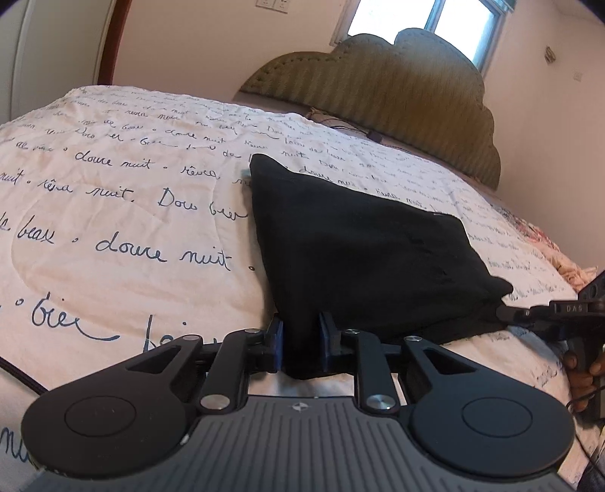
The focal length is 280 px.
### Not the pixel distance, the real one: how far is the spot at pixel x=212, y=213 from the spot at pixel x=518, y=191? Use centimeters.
259.3 cm

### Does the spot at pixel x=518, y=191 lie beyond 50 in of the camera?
yes

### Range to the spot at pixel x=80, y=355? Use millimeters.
95 mm

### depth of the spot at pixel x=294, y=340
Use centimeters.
13.4 cm

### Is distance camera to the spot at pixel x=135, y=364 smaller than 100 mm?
yes

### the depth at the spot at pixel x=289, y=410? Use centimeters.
6.0 cm

